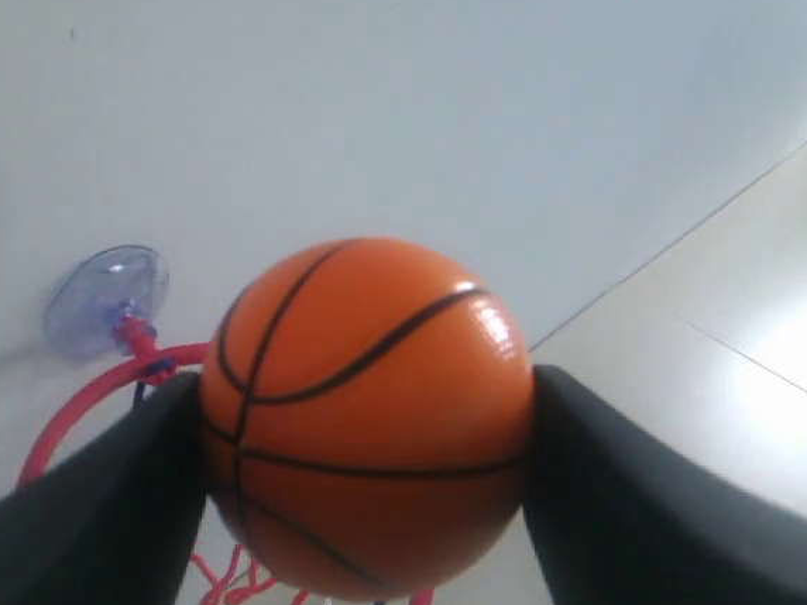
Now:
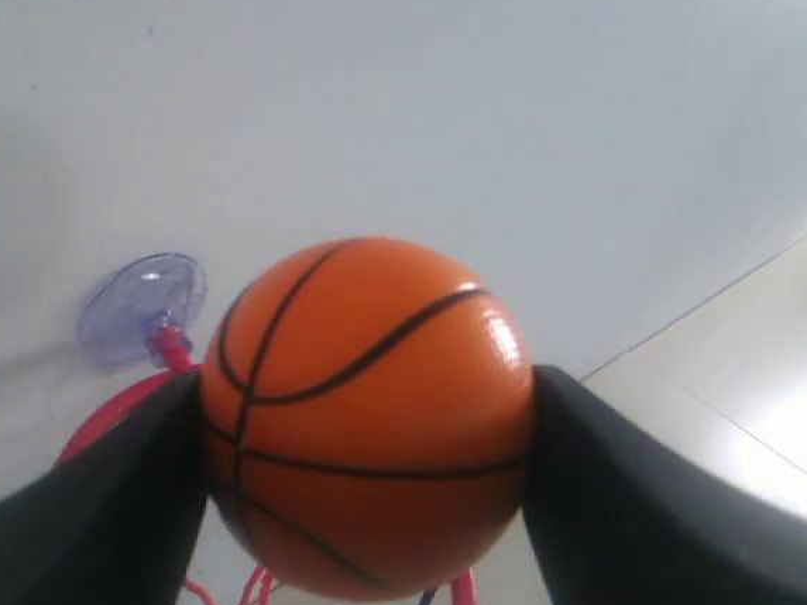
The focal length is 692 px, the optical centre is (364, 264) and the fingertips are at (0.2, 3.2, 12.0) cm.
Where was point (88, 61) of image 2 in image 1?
[13, 72]
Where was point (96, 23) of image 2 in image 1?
[17, 34]
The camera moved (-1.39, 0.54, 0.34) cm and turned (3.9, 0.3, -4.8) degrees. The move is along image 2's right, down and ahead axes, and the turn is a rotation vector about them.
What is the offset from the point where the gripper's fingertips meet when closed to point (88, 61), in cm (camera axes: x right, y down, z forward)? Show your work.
In image 1: (13, 72)
Lens distortion: small
Without the rotation = (13, 72) rotated by (-3.9, -0.3, 4.8) degrees = (30, 93)
Shift in x = 30 - 88 = -58 px
Pixels from centre = 30 - 364 = -334 px
Depth = (focal length * move right - pixels from centre * move ahead) / shift = (692 * (-1.39) - (-334) * 0.34) / (-58) = (-961.88 - (-113.56)) / (-58) = -848.32 / (-58) = 14.6 cm
Right of the camera = (x - centre x) * depth / focal length = (88 - 364) * 14.6 / 692 = -5.8 cm
Down from the camera = (y - centre y) * depth / focal length = (61 - 264) * 14.6 / 692 = -4.3 cm
Offset = (right, down, depth) - fingertips = (-5.8, -4.3, 14.6) - (0.2, 3.2, 12.0) = (-6.0, -7.5, 2.6) cm
Would the fingertips close on that exact spot? no
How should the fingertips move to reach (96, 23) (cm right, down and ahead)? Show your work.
In image 1: (17, 34)
Lens distortion: small
Without the rotation = (17, 34) rotated by (-3.9, -0.3, 4.8) degrees = (38, 57)
Shift in x = 38 - 96 = -58 px
Pixels from centre = 38 - 364 = -326 px
Depth = (focal length * move right - pixels from centre * move ahead) / shift = (692 * (-1.39) - (-326) * 0.34) / (-58) = (-961.88 - (-110.84)) / (-58) = -851.04 / (-58) = 14.7 cm
Right of the camera = (x - centre x) * depth / focal length = (96 - 364) * 14.7 / 692 = -5.7 cm
Down from the camera = (y - centre y) * depth / focal length = (23 - 264) * 14.7 / 692 = -5.1 cm
Offset = (right, down, depth) - fingertips = (-5.7, -5.1, 14.7) - (0.2, 3.2, 12.0) = (-5.9, -8.3, 2.7) cm
Would the fingertips close on that exact spot? no
